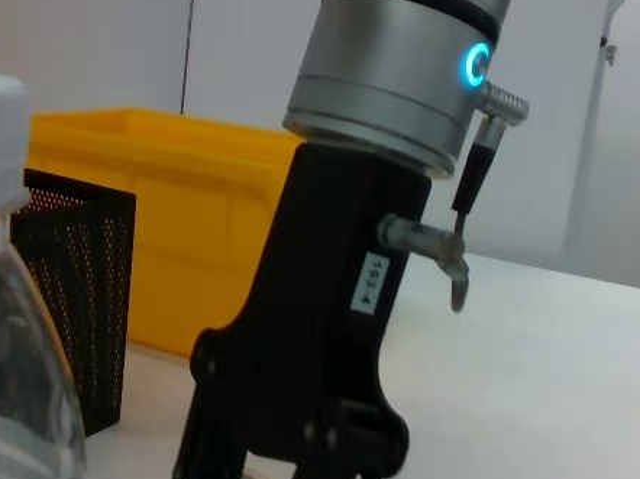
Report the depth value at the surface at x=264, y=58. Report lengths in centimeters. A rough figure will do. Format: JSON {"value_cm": 89}
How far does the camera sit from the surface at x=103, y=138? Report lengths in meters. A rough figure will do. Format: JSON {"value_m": 0.48}
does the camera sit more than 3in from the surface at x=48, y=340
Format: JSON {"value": true}
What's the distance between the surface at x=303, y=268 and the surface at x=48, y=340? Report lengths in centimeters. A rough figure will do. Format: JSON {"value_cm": 13}
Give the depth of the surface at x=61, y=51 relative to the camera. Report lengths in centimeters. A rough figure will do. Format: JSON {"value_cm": 72}
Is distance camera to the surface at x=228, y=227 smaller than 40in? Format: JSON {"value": true}
